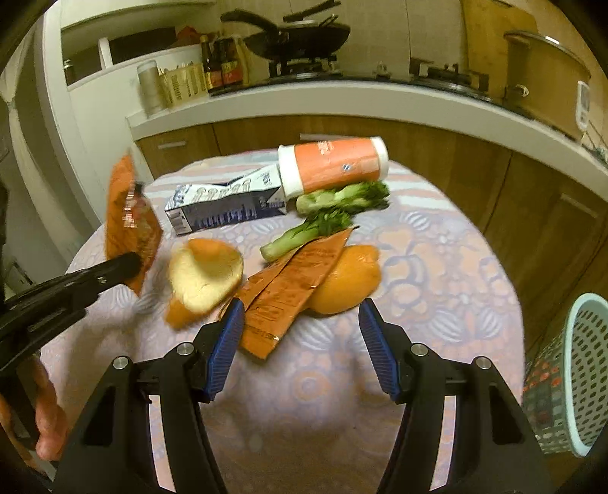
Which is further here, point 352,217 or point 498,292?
point 352,217

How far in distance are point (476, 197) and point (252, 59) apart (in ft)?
3.348

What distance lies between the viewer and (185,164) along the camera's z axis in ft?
1.904

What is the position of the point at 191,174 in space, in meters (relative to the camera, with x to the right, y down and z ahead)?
(-0.188, -0.122, 0.347)

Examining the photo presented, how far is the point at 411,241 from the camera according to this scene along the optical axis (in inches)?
7.77

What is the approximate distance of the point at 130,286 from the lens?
0.139 metres

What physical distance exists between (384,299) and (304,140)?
0.337 m

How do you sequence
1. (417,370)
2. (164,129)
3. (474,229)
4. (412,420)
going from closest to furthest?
(412,420), (417,370), (474,229), (164,129)

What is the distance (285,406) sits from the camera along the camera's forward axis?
12.2 centimetres

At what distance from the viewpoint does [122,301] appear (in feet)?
0.614

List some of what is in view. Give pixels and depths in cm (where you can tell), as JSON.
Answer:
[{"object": "orange peel", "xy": [345, 285], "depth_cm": 15.1}, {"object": "blue-and-white carton", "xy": [224, 209], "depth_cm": 23.3}, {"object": "pale blue perforated basket", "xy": [577, 372]}, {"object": "orange cylindrical container", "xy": [334, 167], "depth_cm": 22.8}]

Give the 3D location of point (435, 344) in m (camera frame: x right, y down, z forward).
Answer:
(0.091, 0.067, 0.133)

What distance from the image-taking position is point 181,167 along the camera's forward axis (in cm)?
59.2

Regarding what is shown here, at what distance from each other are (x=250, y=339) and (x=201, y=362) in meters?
0.048

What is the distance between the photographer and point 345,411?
0.115 meters

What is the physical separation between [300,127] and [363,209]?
242 mm

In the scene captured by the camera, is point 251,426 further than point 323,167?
No

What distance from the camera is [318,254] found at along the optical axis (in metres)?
0.147
